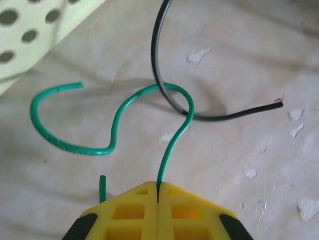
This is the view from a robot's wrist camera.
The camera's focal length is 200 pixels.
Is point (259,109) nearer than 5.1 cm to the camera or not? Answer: No
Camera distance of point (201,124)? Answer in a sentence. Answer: In this image, the depth of point (201,124) is roughly 11.8 cm.
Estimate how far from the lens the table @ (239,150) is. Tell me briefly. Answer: The depth of the table @ (239,150) is 11.8 cm.
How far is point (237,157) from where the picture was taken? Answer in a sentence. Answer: Seen from the camera, point (237,157) lies at a depth of 11.8 cm.
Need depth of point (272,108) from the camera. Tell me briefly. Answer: The camera's distance to point (272,108) comes out to 12.1 cm.
